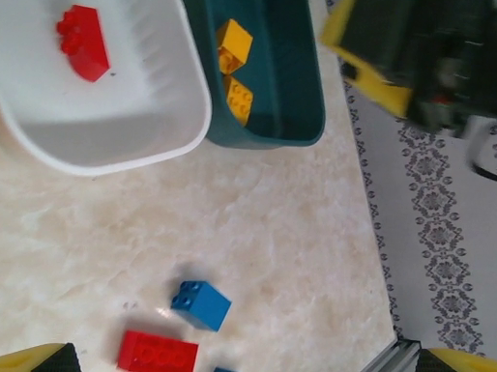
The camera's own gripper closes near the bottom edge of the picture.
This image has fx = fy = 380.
Tell me whether the yellow brick at (234, 40) is left or right of the end effector. -> left
Lateral offset direction of the blue brick at (199, 304) relative to the TCP: left or right? -> Left!
What's the camera's distance to the yellow brick at (234, 40), in cm? -> Approximately 40.0 cm.
If the gripper moves 40 cm in the direction it points, is it still short of the blue brick at (199, 304), or not? -> No
